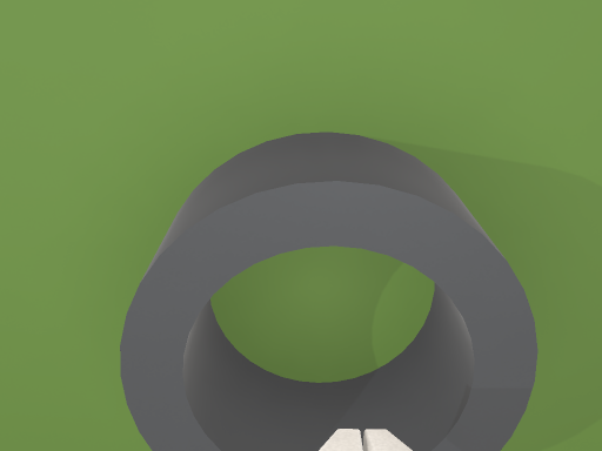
The spot at (87,177) has a depth from the camera of 18.2 cm.
From the viewpoint of this photo, the spot at (457,53) is 16.9 cm away.
The spot at (262,62) sits 16.9 cm from the camera.
In camera coordinates, the spot at (106,193) has a depth of 18.4 cm.
From the spot at (87,177) to the spot at (457,53) it is 11.8 cm.
Measured from the camera, the spot at (54,162) is 18.1 cm away.
